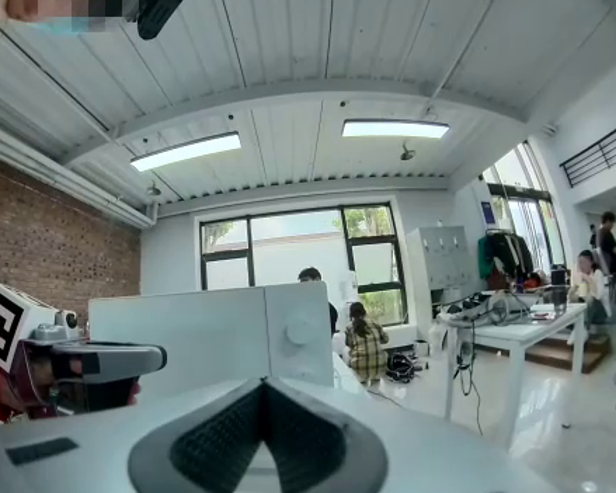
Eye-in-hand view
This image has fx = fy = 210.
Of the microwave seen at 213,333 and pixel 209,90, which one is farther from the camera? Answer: Pixel 209,90
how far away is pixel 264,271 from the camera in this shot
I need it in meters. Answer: 3.449 m
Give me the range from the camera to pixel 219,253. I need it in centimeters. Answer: 347.6 cm
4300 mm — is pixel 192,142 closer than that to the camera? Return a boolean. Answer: True
